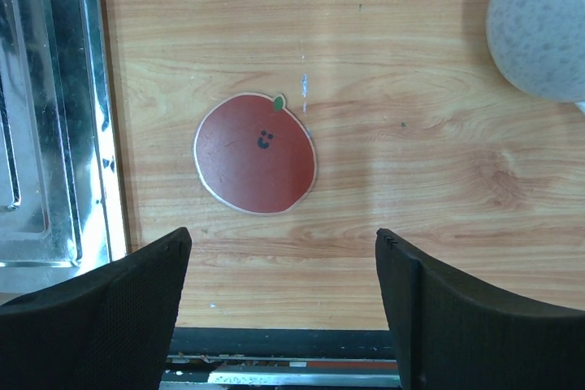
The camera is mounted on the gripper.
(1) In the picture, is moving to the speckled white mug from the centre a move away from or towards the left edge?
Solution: Away from.
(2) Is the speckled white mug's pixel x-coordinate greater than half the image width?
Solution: Yes.
